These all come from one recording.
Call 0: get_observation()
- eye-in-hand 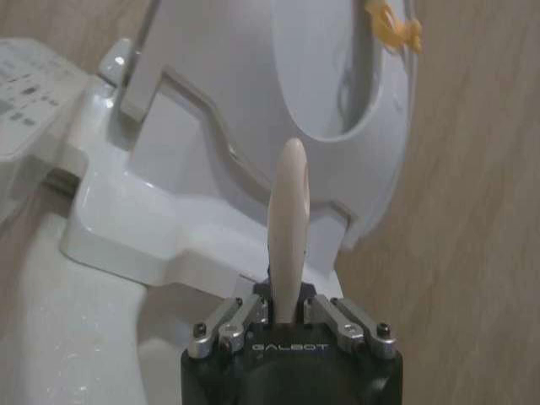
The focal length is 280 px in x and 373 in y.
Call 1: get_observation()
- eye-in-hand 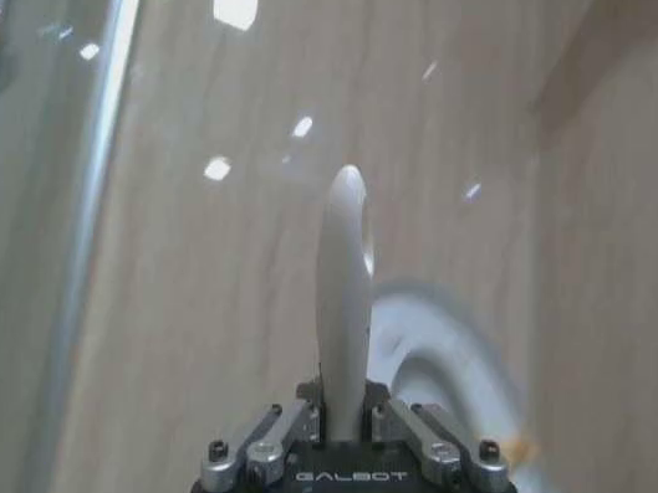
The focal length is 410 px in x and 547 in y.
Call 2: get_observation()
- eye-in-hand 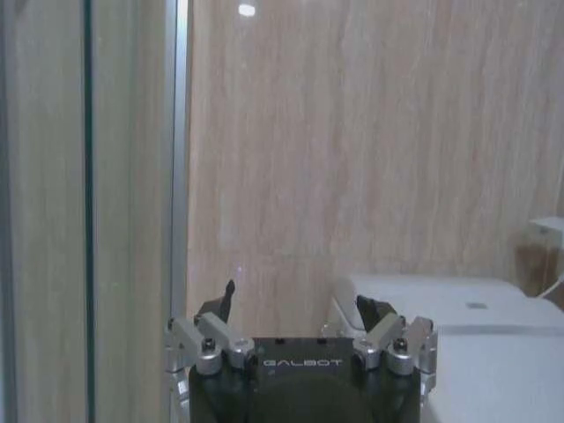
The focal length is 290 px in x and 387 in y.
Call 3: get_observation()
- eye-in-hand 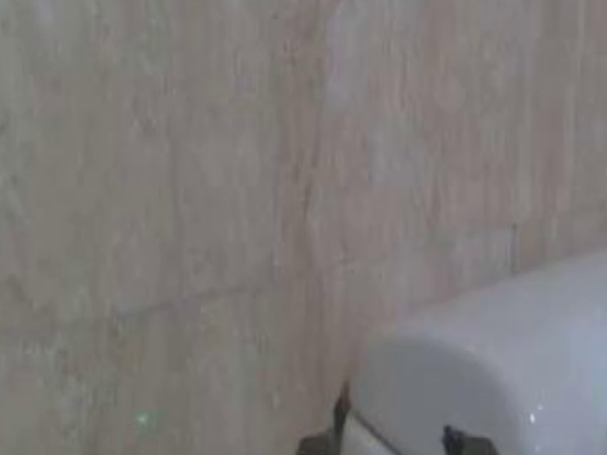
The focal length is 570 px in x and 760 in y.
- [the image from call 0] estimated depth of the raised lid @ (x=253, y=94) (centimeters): 28.9
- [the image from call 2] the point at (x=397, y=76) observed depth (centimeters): 73.0
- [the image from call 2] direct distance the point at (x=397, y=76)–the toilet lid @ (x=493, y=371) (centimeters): 54.3
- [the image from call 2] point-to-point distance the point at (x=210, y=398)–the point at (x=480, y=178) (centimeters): 90.7
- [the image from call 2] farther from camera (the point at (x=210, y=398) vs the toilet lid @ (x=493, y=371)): toilet lid @ (x=493, y=371)
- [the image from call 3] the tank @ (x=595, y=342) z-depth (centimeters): 28.7
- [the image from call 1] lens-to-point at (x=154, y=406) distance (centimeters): 58.0
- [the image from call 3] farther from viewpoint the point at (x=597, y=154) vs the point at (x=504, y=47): point at (x=597, y=154)
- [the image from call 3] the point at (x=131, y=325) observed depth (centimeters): 30.9
